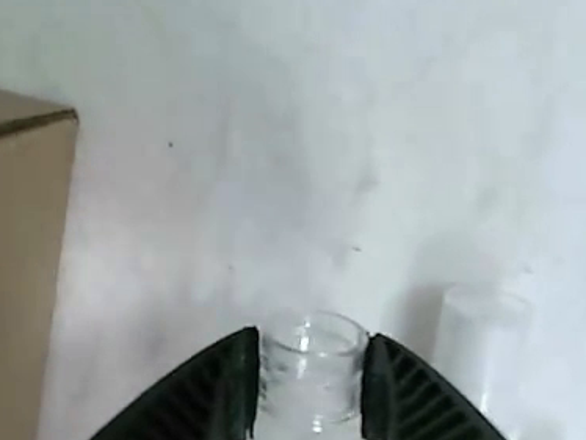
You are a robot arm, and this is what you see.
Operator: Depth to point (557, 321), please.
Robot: 155 mm
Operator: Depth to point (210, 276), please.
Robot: 157 mm
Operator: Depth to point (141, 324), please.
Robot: 160 mm
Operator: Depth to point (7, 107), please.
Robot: 130 mm
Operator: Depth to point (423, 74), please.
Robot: 146 mm
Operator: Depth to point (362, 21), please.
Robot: 145 mm
